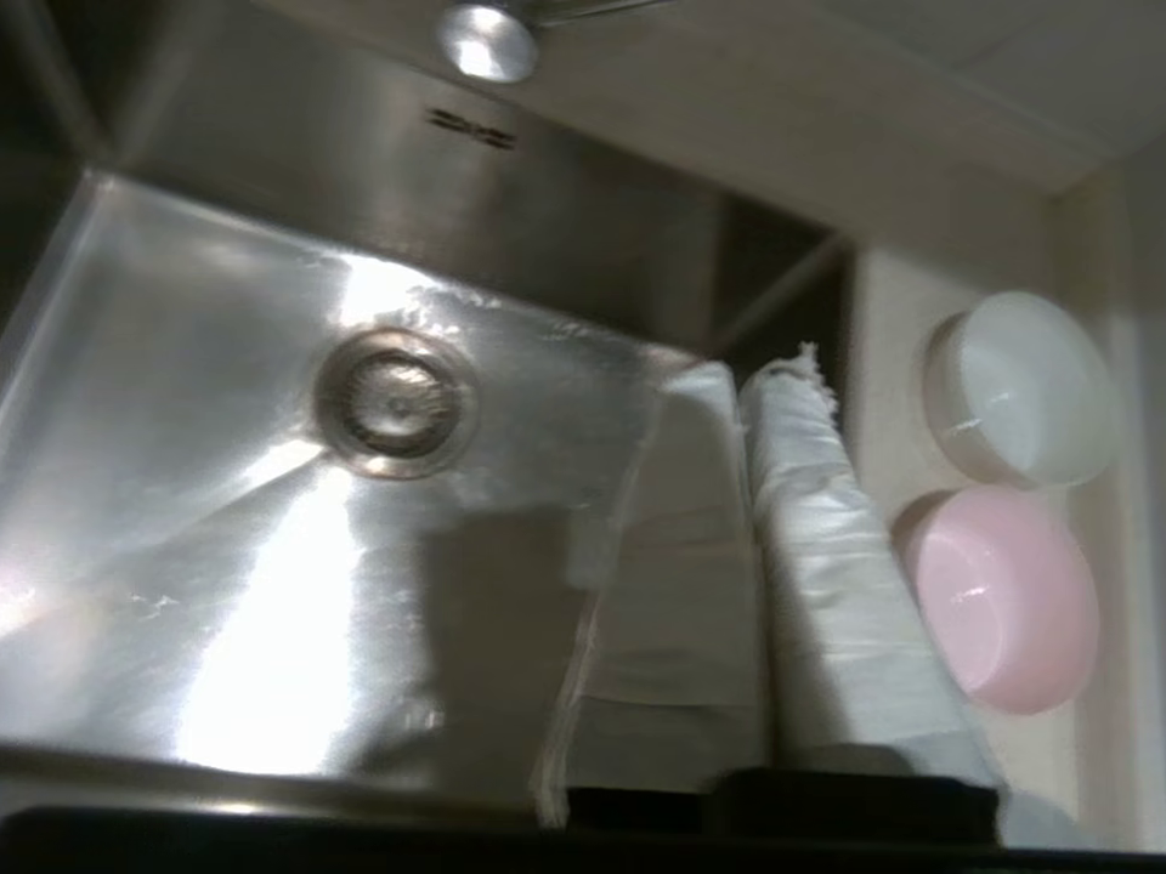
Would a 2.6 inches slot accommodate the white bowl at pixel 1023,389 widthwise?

No

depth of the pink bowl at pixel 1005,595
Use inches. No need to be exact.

About 18 inches from the camera.

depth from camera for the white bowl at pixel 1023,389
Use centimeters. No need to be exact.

47 centimeters or so.

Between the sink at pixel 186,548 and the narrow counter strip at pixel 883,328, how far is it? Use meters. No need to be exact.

Around 0.48 meters.

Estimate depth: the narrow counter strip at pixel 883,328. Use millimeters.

It's 502 millimeters away.

